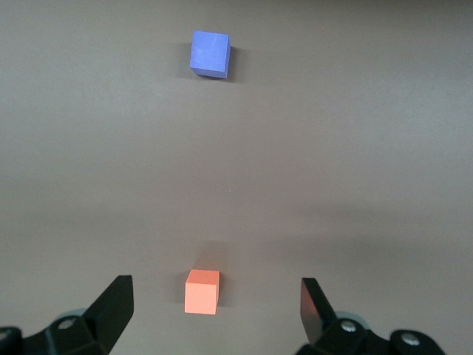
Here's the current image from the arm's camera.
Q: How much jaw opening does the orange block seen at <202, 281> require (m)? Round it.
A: Something like 0.06 m.
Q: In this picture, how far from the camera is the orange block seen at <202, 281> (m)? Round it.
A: The camera is 0.56 m from the orange block seen at <202, 281>.
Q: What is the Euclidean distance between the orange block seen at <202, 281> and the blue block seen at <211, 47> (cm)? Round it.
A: It comes to 43 cm.
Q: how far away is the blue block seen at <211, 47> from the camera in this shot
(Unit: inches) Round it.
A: Estimated at 19 in.
